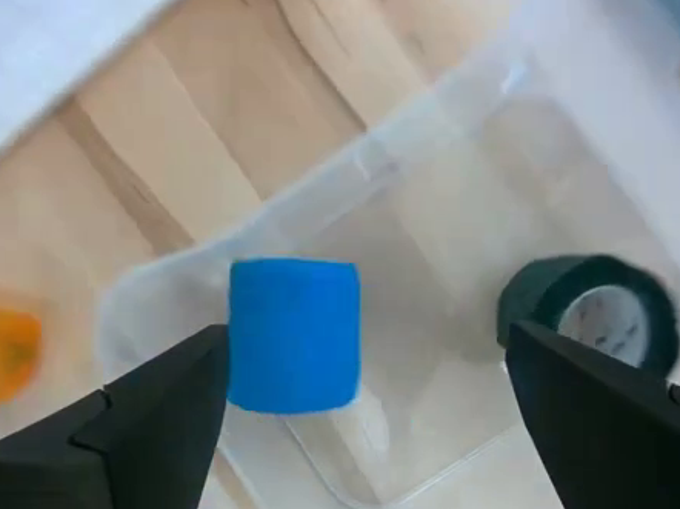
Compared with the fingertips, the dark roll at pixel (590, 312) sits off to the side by 0.073m to the right.
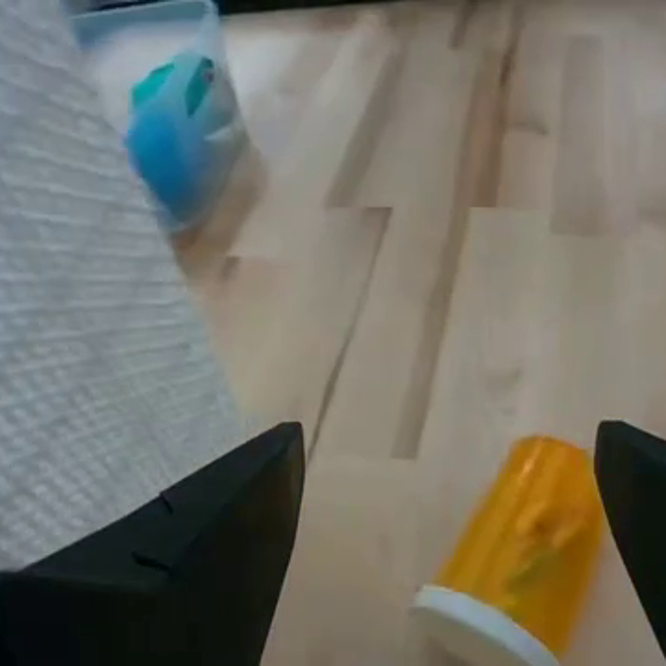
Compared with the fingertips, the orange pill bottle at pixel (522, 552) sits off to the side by 0.024m to the right.
